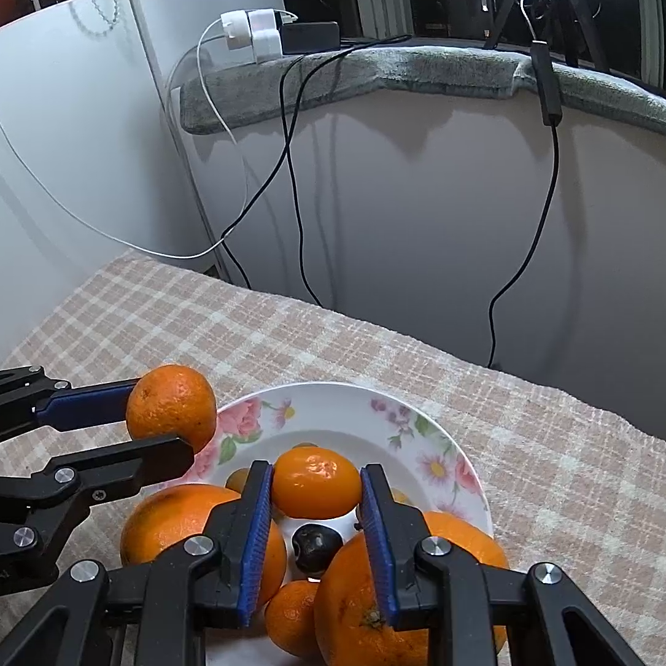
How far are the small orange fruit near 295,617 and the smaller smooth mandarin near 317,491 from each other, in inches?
about 2.8 in

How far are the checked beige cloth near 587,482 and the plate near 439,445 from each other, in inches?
about 4.1 in

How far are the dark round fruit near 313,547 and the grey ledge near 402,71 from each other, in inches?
about 13.7 in

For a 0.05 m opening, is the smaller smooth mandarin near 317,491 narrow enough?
yes

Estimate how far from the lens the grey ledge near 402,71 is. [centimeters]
about 23.0 cm

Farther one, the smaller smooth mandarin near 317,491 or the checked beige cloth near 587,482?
the checked beige cloth

